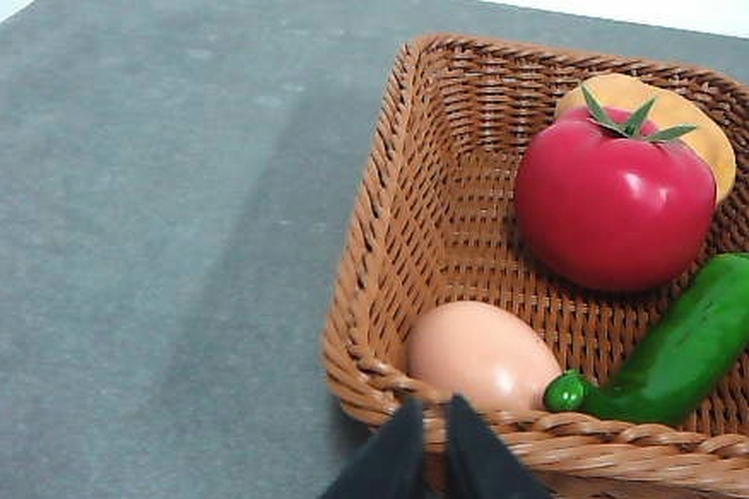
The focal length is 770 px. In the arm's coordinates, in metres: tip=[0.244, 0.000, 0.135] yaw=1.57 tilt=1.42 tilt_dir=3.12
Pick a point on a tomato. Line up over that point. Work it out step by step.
Tomato: at (613, 202)
Going straight down, the gripper lands: below the image
Error right in the image ≈ 0.073 m
Error up in the image ≈ 0.176 m
Image right, in the arm's axes = (cos(yaw), sin(yaw)) = (cos(1.57), sin(1.57)) = (0.001, 1.000)
Image up, in the arm's axes = (-sin(yaw), cos(yaw)) = (-1.000, 0.001)
Move = error right × image right + error up × image up = 0.073 × (0.001, 1.000) + 0.176 × (-1.000, 0.001) = (-0.176, 0.073) m
Target = tip + move = (0.244, 0.000) + (-0.176, 0.073) = (0.068, 0.073) m
Length of the move = √((-0.176)² + 0.073²) = 0.191 m
Lined up before the move (within 0.02 m)? 0.191 ≥ 0.02, so no
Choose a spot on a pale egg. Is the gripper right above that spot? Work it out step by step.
Pale egg: at (476, 356)
Going straight down, the gripper lands: below the image
Error right in the image ≈ 0.019 m
Error up in the image ≈ 0.100 m
Image right, in the arm's axes = (cos(yaw), sin(yaw)) = (cos(1.57), sin(1.57)) = (0.001, 1.000)
Image up, in the arm's axes = (-sin(yaw), cos(yaw)) = (-1.000, 0.001)
Move = error right × image right + error up × image up = 0.019 × (0.001, 1.000) + 0.100 × (-1.000, 0.001) = (-0.100, 0.019) m
Target = tip + move = (0.244, 0.000) + (-0.100, 0.019) = (0.144, 0.019) m
Length of the move = √((-0.100)² + 0.019²) = 0.102 m
Lined up (within 0.02 m)? 0.102 ≥ 0.02, so no
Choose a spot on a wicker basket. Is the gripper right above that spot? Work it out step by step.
Wicker basket: at (389, 252)
Going straight down, the gripper lands: below the image
Error right in the image ≈ -0.011 m
Error up in the image ≈ 0.132 m
Image right, in the arm's axes = (cos(yaw), sin(yaw)) = (cos(1.57), sin(1.57)) = (0.001, 1.000)
Image up, in the arm's axes = (-sin(yaw), cos(yaw)) = (-1.000, 0.001)
Move = error right × image right + error up × image up = -0.011 × (0.001, 1.000) + 0.132 × (-1.000, 0.001) = (-0.132, -0.011) m
Target = tip + move = (0.244, 0.000) + (-0.132, -0.011) = (0.112, -0.011) m
Length of the move = √((-0.132)² + (-0.011)²) = 0.132 m
Lined up (within 0.02 m)? 0.132 ≥ 0.02, so no
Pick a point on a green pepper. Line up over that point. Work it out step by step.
Green pepper: at (693, 335)
Going straight down, the gripper lands: below the image
Error right in the image ≈ 0.099 m
Error up in the image ≈ 0.131 m
Image right, in the arm's axes = (cos(yaw), sin(yaw)) = (cos(1.57), sin(1.57)) = (0.001, 1.000)
Image up, in the arm's axes = (-sin(yaw), cos(yaw)) = (-1.000, 0.001)
Move = error right × image right + error up × image up = 0.099 × (0.001, 1.000) + 0.131 × (-1.000, 0.001) = (-0.131, 0.099) m
Target = tip + move = (0.244, 0.000) + (-0.131, 0.099) = (0.113, 0.099) m
Length of the move = √((-0.131)² + 0.099²) = 0.164 m
Lined up before the move (within 0.02 m)? 0.164 ≥ 0.02, so no
